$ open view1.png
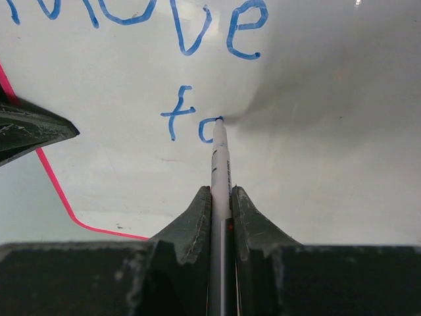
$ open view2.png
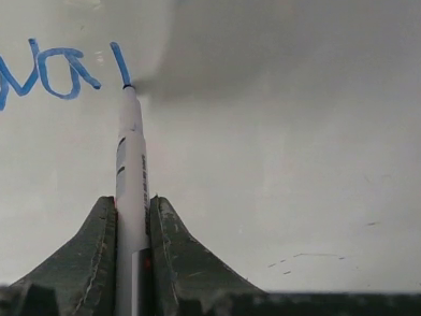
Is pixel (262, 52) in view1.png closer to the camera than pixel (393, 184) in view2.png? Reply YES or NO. YES
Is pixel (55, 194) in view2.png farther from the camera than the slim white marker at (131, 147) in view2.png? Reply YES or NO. YES
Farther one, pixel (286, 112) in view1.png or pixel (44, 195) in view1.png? pixel (44, 195) in view1.png
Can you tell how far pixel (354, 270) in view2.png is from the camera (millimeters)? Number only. 292
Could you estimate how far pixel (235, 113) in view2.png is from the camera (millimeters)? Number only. 193
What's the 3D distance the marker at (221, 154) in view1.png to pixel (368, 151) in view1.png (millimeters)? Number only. 103
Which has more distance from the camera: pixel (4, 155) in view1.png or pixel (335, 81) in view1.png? pixel (4, 155) in view1.png
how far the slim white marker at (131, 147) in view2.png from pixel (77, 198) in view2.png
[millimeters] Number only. 91
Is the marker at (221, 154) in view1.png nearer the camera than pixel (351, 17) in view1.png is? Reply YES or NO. NO
